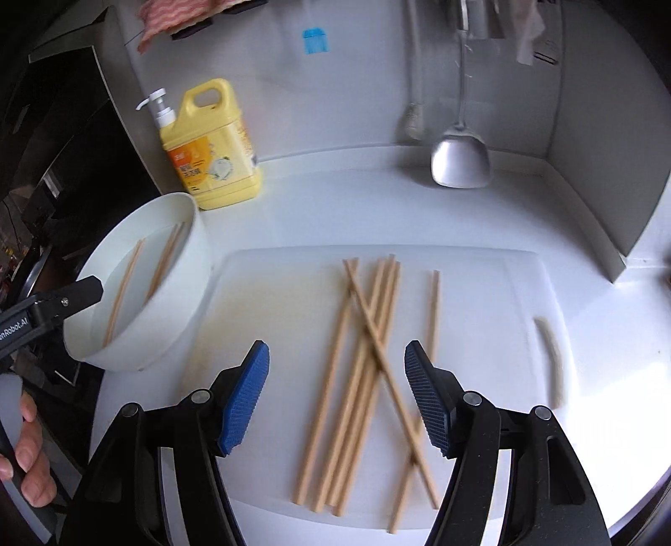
<question>depth from camera for the yellow detergent jug located at <214, 147>
[A] 32 centimetres
[B] 252 centimetres
[C] 126 centimetres
[D] 63 centimetres</question>
<answer>[A] 32 centimetres</answer>
<question>If I'm looking through this camera, how far away is the white cutting board located at <273, 294>?
[A] 13 centimetres
[B] 27 centimetres</question>
<answer>[B] 27 centimetres</answer>
<question>does the surface at <381, 390> sit further than 9 centimetres away from the lens
[A] Yes
[B] No</question>
<answer>[A] Yes</answer>
